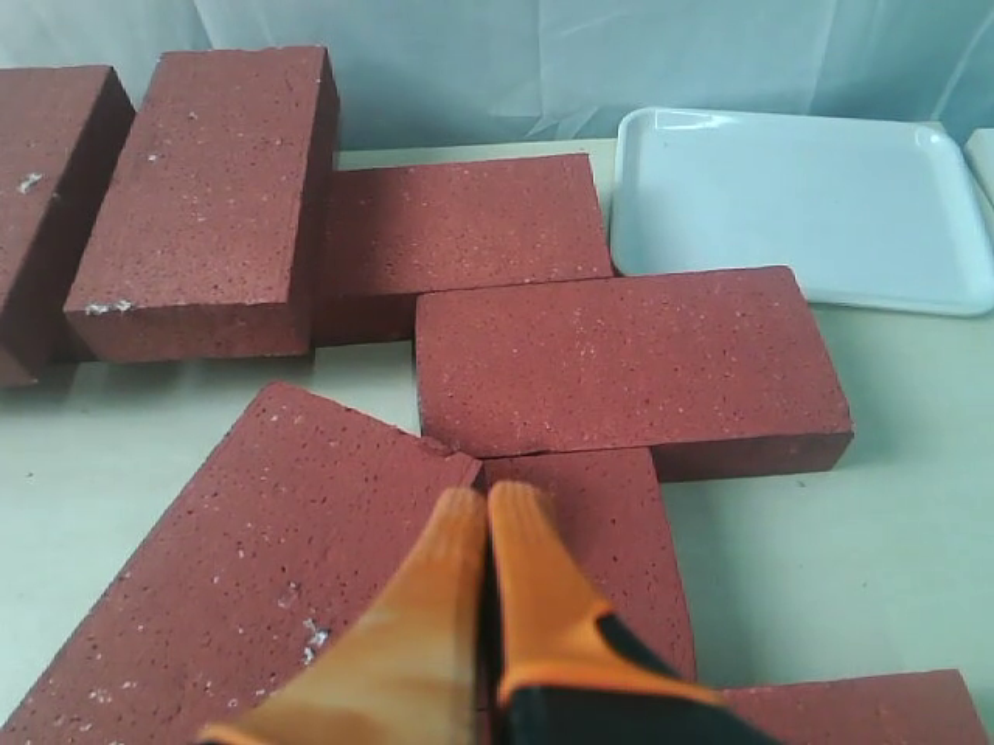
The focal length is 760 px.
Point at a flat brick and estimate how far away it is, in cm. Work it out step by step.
Position in the image: (631, 373)
Endpoints: (418, 391), (832, 368)
Size in pixels = √((832 − 418)² + (391 − 368)²) = 415 px
Actual size ≈ 23.3 cm
Distance = focal length × actual size / size in pixels = 760 × 23.3 / 415 = 42.7 cm
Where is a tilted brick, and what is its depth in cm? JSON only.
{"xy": [257, 575], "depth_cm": 32.4}
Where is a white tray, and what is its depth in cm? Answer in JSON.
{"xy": [799, 200], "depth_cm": 57.8}
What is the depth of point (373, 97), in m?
0.62
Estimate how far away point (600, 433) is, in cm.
41.3
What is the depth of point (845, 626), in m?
0.40
